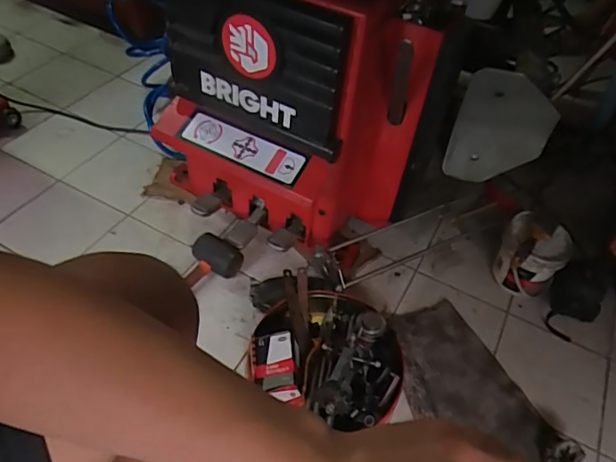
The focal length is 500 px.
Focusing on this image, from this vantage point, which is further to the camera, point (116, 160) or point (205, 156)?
point (116, 160)

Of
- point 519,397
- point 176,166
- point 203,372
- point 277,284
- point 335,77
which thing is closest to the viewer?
point 203,372

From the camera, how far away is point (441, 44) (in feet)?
2.564

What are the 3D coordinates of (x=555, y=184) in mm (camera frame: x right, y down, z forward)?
(668, -126, 1343)

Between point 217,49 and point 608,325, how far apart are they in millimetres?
911

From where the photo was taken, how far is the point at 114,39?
4.949ft

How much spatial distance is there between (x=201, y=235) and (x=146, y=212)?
6.61 inches

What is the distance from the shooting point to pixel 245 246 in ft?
3.415

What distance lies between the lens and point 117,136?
4.099ft

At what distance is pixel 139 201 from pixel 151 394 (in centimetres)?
88.5

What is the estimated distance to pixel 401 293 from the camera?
1.008m

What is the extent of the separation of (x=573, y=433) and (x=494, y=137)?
0.531 meters

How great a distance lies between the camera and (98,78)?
4.639 feet

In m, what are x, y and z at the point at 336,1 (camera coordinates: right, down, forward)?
(0.042, -0.336, 0.736)

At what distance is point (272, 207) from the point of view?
103.7 cm

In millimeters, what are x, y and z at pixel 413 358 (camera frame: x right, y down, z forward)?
(191, 230, 908)

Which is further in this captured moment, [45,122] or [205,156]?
[45,122]

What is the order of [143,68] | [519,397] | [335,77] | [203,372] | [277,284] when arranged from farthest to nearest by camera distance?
[143,68], [277,284], [519,397], [335,77], [203,372]

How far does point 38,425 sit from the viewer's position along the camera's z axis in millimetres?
284

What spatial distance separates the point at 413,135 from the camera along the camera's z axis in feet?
3.003

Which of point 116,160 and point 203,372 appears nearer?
point 203,372

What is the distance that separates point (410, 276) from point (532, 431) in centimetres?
35.9

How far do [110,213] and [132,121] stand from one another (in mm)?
283
